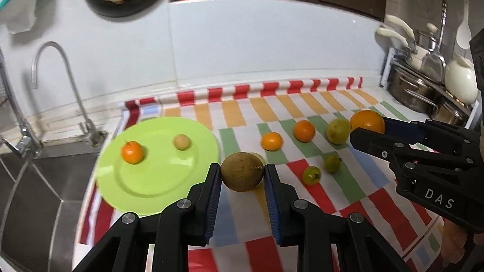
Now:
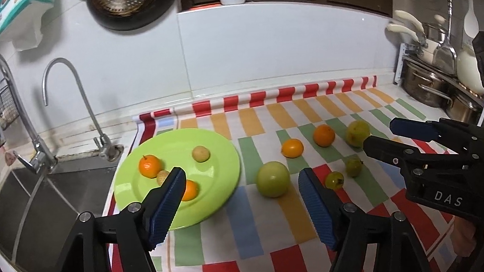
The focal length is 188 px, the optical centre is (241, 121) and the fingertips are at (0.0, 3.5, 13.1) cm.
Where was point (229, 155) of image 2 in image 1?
[209, 145]
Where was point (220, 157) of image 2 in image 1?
[200, 147]
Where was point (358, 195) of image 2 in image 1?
[335, 191]
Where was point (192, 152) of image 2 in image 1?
[174, 140]
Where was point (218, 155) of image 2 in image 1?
[199, 144]
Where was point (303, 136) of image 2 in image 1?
[283, 130]
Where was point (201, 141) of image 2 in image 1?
[182, 129]
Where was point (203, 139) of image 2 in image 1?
[184, 128]
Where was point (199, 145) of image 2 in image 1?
[180, 133]
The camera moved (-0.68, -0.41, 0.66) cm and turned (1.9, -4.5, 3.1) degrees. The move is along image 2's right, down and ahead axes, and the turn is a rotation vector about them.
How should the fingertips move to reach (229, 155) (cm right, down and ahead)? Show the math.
In image 1: (209, 145)
Lens distortion: small
Corrected for the turn = (209, 145) rotated by (-1.9, 4.5, -3.1) degrees = (225, 152)
Shift in x = 225 - 229 = -4 px, too small to triangulate
Estimated depth ≈ 30.5 cm
Right of the camera ≈ -2.1 cm
Down from the camera ≈ 5.7 cm
Offset = (right, down, depth) - fingertips = (-2.1, 5.7, 30.5) - (0.0, 3.5, 13.1) = (-2.1, 2.2, 17.4) cm
Between the fingers? no
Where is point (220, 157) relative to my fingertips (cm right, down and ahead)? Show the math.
In image 1: (200, 147)
Lens distortion: small
Corrected for the turn = (200, 147) rotated by (-1.9, 4.5, -3.1) degrees = (217, 155)
Shift in x = 217 - 220 = -3 px, too small to triangulate
Estimated depth ≈ 30.9 cm
Right of the camera ≈ -3.5 cm
Down from the camera ≈ 6.1 cm
Offset = (right, down, depth) - fingertips = (-3.5, 6.1, 30.9) - (0.0, 3.5, 13.1) = (-3.5, 2.6, 17.8) cm
Between the fingers? no
